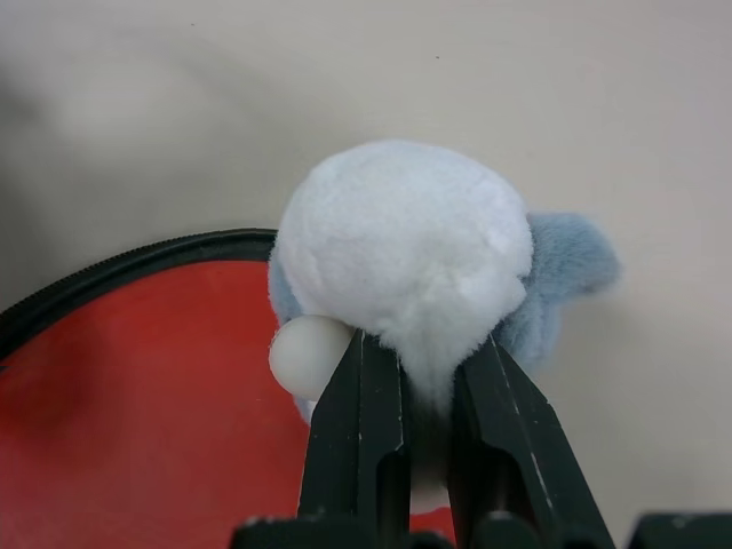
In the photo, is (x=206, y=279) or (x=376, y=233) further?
(x=206, y=279)

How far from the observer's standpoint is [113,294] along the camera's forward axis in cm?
15.4

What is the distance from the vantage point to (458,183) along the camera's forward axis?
7.7cm

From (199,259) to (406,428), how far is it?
12.2 cm

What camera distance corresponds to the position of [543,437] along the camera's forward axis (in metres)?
0.062

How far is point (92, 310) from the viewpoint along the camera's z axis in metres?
0.151

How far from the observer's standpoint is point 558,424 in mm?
63

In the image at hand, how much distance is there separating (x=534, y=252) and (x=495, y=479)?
0.155 feet

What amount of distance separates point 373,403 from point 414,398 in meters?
0.010

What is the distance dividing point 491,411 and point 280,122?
17.6 centimetres

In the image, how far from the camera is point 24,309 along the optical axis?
15.2cm

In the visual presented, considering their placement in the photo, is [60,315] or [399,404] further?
[60,315]

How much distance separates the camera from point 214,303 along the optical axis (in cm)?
15.4

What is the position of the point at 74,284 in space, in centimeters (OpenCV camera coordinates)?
(-9.9, 0.3, 15.5)

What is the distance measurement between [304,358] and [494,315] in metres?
0.035

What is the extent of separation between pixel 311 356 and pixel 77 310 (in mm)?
110

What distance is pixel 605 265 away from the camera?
9.5 cm

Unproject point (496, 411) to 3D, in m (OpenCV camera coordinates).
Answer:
(0.019, 0.019, 0.063)

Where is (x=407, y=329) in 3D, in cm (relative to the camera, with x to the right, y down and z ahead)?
(0.8, 0.9, 7.2)

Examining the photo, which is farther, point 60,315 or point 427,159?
point 60,315

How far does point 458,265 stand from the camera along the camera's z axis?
7.1 centimetres
